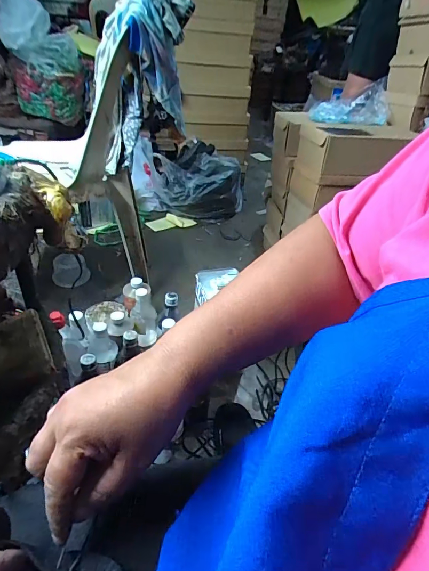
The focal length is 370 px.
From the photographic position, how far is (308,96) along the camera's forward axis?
253.1 cm

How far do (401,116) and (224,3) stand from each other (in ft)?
3.00

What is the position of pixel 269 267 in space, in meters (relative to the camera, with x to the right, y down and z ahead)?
(0.044, -0.014, 0.301)

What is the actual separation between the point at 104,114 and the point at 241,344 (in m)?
0.77

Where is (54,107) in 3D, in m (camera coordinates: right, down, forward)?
(-0.654, -0.726, 1.517)

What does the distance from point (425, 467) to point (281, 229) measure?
116.0 cm

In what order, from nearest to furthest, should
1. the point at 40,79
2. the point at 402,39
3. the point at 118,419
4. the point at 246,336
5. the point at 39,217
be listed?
the point at 118,419 < the point at 246,336 < the point at 39,217 < the point at 402,39 < the point at 40,79

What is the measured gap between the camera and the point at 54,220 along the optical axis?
0.47m

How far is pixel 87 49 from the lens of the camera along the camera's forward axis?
4.881 ft

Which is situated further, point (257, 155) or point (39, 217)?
point (257, 155)

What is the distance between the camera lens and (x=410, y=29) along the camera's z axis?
107.5 centimetres

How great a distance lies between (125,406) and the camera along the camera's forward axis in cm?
24.0

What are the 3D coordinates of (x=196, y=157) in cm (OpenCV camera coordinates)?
(-7.4, -52.6, 153.0)

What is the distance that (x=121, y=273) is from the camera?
4.081 feet

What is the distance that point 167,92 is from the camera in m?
0.82

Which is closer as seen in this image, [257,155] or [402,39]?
[402,39]

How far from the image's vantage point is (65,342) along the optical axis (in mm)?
806

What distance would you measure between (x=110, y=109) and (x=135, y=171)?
0.70m

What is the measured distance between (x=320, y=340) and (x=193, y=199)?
1405mm

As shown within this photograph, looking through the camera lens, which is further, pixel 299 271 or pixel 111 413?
pixel 299 271

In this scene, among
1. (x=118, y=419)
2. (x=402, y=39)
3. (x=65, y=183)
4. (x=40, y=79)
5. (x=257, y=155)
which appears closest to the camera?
(x=118, y=419)

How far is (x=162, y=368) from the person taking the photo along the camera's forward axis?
0.26 meters

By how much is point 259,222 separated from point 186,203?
1.194 ft
